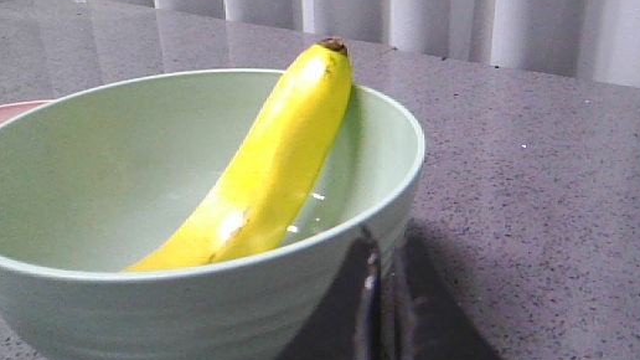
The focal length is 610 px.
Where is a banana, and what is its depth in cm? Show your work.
Location: (243, 217)
Edge pixels: (234, 155), (299, 207)
Apparent size = sqrt((299 - 234)^2 + (207 - 155)^2) = 83 px
Actual size: about 4.2 cm
Distance = focal length * actual size / apparent size = 610 * 4.2 / 83 = 30.9 cm
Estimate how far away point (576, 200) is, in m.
0.41
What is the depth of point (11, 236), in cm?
26.3
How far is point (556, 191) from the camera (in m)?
0.42
